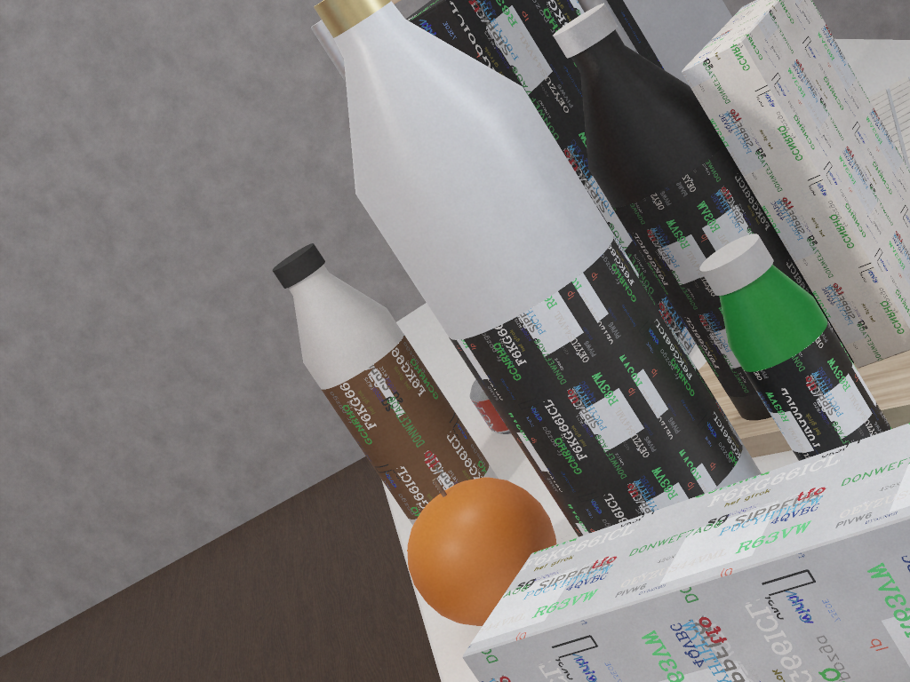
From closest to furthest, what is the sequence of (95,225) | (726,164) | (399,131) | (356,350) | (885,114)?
1. (399,131)
2. (726,164)
3. (356,350)
4. (885,114)
5. (95,225)

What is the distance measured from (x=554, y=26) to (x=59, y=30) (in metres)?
3.43

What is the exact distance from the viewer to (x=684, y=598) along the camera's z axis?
25.59 inches

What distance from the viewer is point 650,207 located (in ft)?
2.89

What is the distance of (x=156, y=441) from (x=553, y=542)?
3.89m

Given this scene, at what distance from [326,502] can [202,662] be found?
69.7 centimetres

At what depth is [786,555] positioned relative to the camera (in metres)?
0.62

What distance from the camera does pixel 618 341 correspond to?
773 mm

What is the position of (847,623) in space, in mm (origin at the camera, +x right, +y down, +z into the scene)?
(138, 100, 625)

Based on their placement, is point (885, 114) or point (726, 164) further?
point (885, 114)

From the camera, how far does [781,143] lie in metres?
0.86

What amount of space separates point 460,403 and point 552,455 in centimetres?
55.5

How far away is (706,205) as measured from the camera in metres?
0.88

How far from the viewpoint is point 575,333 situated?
767 mm

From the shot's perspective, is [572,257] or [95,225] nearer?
[572,257]

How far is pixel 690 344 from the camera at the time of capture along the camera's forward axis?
3.710ft

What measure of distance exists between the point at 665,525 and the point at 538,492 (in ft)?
1.15

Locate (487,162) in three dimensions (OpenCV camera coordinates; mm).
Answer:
(14, -76, 751)

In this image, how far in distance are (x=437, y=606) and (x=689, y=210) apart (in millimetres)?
234

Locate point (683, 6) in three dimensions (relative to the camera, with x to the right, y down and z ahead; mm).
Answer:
(284, -415, 2206)

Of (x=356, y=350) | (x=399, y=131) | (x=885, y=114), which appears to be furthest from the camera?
(x=885, y=114)

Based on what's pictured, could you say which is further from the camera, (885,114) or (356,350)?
(885,114)

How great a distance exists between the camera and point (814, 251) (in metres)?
0.88
